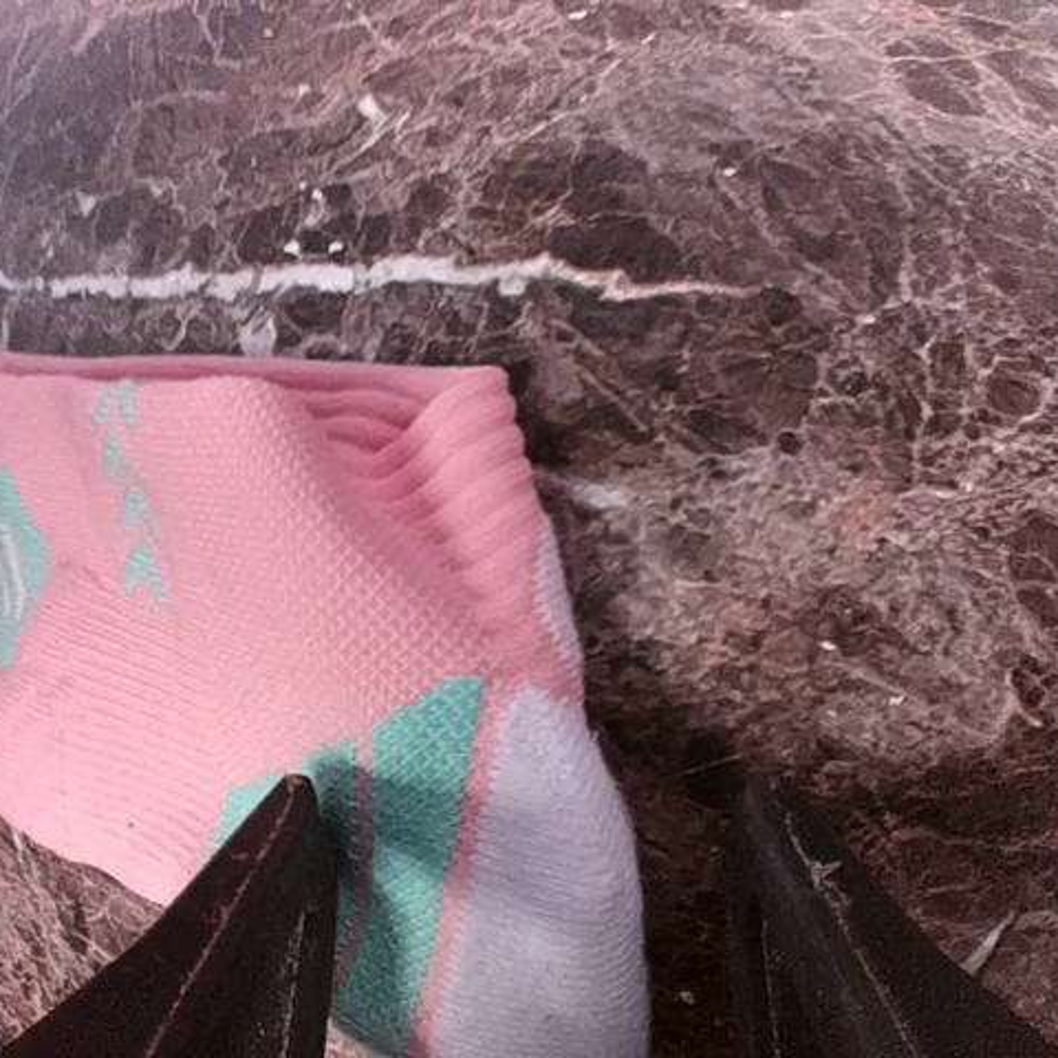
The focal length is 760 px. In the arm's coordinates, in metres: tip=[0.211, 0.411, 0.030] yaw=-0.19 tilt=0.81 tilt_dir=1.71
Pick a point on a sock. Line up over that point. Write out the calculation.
Sock: at (256, 571)
Spot straight below the gripper: (537, 800)
Offset right in the image ≈ -0.036 m
Offset up in the image ≈ 0.026 m
Image right, in the arm's axes = (cos(yaw), sin(yaw)) = (cos(-0.19), sin(-0.19)) = (0.982, -0.189)
Image up, in the arm's axes = (-sin(yaw), cos(yaw)) = (0.189, 0.982)
Move = offset right × image right + offset up × image up = -0.036 × (0.982, -0.189) + 0.026 × (0.189, 0.982) = (-0.030, 0.032) m
Goal = tip + move = (0.211, 0.411) + (-0.030, 0.032) = (0.181, 0.443) m
Distance to move = √((-0.030)² + 0.032²) = 0.044 m
Already lined up (within 0.02 m)? 0.044 ≥ 0.02, so no
